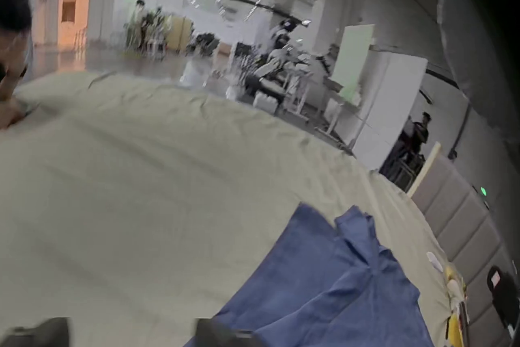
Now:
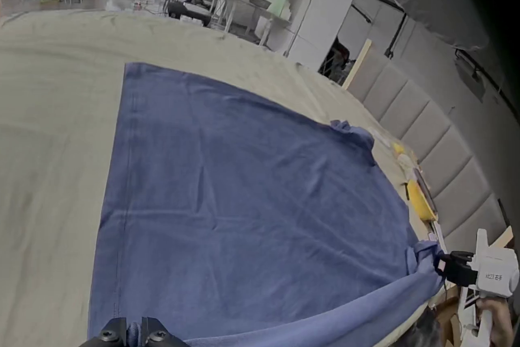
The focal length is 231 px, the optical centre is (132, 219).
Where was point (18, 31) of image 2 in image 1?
[106, 101]
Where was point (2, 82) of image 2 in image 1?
[85, 188]
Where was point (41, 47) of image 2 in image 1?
[130, 139]
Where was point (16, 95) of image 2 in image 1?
[100, 218]
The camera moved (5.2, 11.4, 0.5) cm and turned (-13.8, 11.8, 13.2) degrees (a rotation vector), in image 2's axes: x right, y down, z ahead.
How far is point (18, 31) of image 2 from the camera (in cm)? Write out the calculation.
Same point in image 1: (106, 101)
Lens distortion: too large to triangulate
Depth ≈ 45.7 cm
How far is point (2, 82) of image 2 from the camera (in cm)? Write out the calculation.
Same point in image 1: (85, 188)
Lens distortion: too large to triangulate
Depth ≈ 27.4 cm
